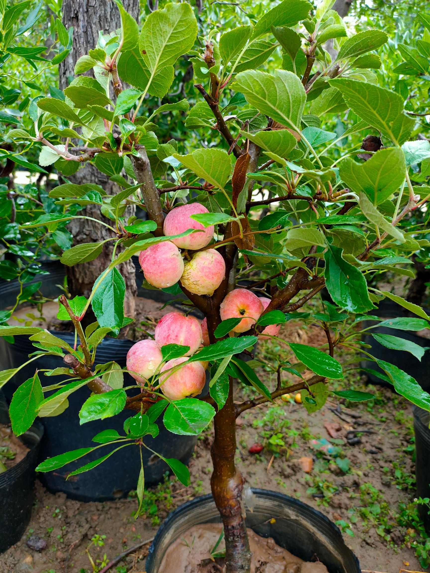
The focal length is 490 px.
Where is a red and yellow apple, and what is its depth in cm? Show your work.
Pixel: (241, 308)
Opposite edges: (225, 297), (257, 319)
Span in pixels = √((257 - 225)² + (319 - 297)²) = 39 px
True span ≈ 5.2 cm
Depth = focal length · true span / span in pixels = 490 · 5.2 / 39 = 65.3 cm
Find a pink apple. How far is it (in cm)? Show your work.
Pixel: (186, 223)
Opposite edges: (171, 210), (206, 245)
Span in pixels = √((206 - 171)² + (245 - 210)²) = 49 px
True span ≈ 5.8 cm
Depth = focal length · true span / span in pixels = 490 · 5.8 / 49 = 58.0 cm
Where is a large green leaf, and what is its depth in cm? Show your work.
Pixel: (376, 107)
Opposite edges: (335, 78), (410, 132)
Span in pixels = √((410 - 335)² + (132 - 78)²) = 92 px
True span ≈ 8.4 cm
Depth = focal length · true span / span in pixels = 490 · 8.4 / 92 = 44.7 cm
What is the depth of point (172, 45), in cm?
50.0
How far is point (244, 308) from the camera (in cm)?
65.3
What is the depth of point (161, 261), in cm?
56.0
